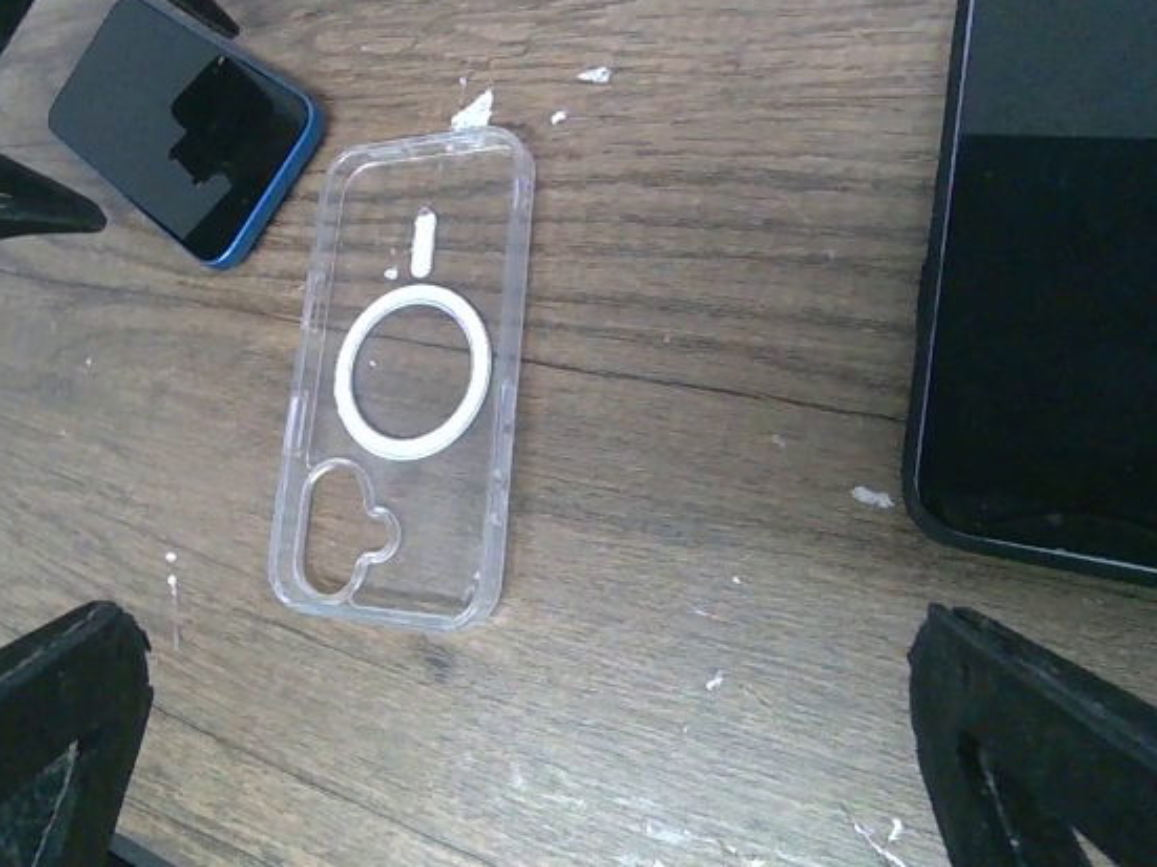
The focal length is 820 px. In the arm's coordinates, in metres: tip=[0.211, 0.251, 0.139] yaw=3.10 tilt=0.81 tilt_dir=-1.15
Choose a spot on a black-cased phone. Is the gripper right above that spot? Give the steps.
Black-cased phone: at (1065, 236)
Going straight down, the gripper lands at: (740, 619)
Offset right in the picture: about 0.080 m
Offset up in the picture: about 0.084 m
Picture right, in the arm's axes = (cos(yaw), sin(yaw)) = (cos(3.10), sin(3.10)) = (-0.999, 0.042)
Picture up, in the arm's axes = (-sin(yaw), cos(yaw)) = (-0.042, -0.999)
Move = offset right * picture right + offset up * picture up = 0.080 * (-0.999, 0.042) + 0.084 * (-0.042, -0.999) = (-0.083, -0.081) m
New position = tip + move = (0.211, 0.251) + (-0.083, -0.081) = (0.128, 0.170) m
Length of the move = sqrt((-0.083)^2 + (-0.081)^2) = 0.116 m
Lined up (within 0.02 m)? 0.116 >= 0.02, so no
